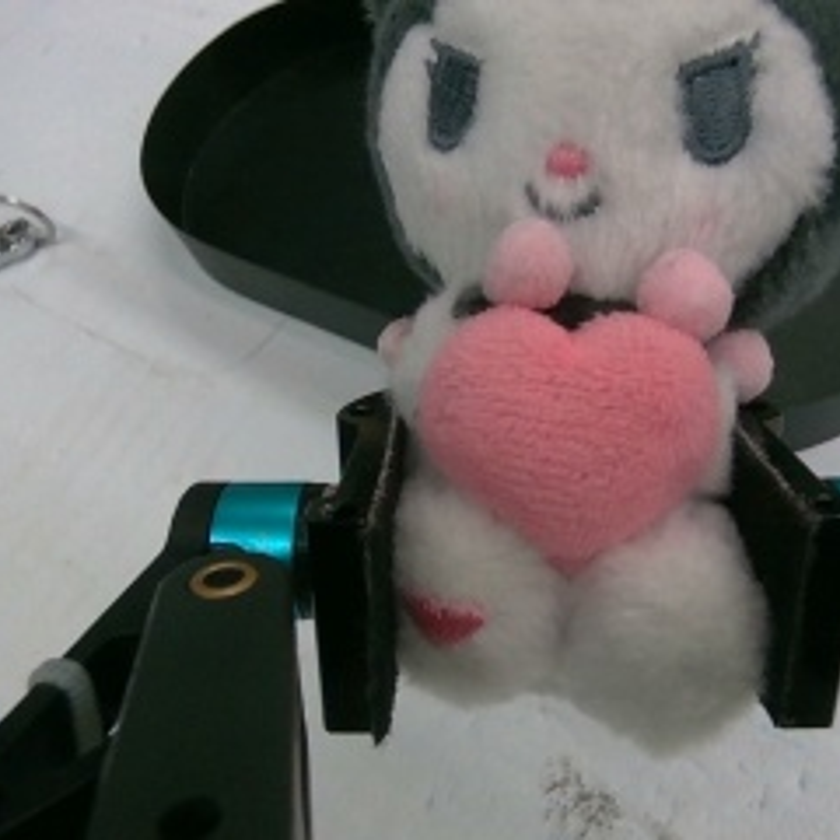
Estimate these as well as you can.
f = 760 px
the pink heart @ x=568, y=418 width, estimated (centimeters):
3.0
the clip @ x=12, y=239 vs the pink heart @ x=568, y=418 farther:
clip
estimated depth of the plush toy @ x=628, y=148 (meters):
0.075
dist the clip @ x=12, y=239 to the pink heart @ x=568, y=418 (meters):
0.327
